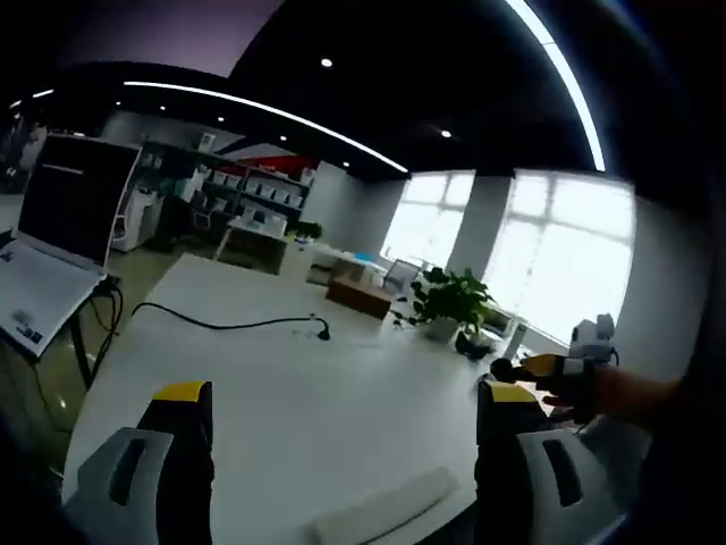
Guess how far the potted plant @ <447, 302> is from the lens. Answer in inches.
Looks like 41.5 in.
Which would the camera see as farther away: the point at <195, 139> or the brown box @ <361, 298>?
I'd go with the point at <195, 139>.
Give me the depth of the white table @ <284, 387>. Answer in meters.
The camera is 0.427 m from the white table @ <284, 387>.
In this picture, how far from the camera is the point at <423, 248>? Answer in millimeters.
3835 mm, roughly.
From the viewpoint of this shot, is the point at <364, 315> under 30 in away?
No
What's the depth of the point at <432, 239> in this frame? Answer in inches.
Its depth is about 146.3 in.
